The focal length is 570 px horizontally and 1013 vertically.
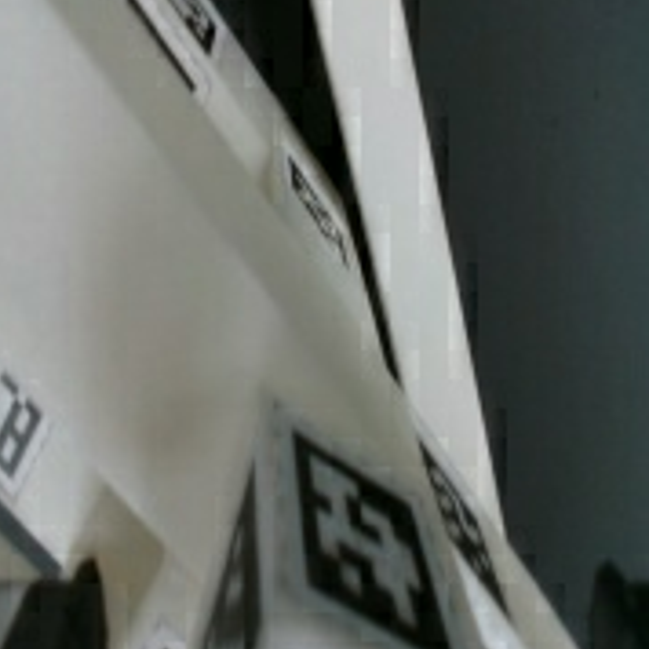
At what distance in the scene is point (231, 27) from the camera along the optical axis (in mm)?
173

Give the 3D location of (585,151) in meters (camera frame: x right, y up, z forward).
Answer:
(0.088, 0.033, 0.196)

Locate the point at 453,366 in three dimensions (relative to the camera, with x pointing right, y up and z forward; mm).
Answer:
(39, -7, 175)

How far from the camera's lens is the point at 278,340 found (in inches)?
3.51

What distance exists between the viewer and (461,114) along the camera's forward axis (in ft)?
0.618

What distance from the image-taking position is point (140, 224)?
0.084m

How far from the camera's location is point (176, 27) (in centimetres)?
14.4

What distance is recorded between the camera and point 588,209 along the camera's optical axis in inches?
7.94

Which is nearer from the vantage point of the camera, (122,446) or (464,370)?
(122,446)

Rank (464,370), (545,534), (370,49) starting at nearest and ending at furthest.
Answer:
(370,49), (464,370), (545,534)

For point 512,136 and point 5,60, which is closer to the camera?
point 5,60

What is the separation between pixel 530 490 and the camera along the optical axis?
22.5 cm

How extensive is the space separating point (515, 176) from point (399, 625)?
145mm

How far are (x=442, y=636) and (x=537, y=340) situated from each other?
152 millimetres

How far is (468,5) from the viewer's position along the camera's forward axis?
181mm

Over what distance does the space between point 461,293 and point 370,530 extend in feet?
0.433

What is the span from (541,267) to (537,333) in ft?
0.047

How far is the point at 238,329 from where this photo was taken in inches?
3.48

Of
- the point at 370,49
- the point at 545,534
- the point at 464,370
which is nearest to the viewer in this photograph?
the point at 370,49

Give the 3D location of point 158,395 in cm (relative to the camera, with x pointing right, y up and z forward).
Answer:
(-2.6, -0.6, 9.0)

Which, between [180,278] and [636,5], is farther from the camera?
[636,5]

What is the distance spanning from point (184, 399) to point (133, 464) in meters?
0.011

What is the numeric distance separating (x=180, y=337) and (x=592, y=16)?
0.156 m
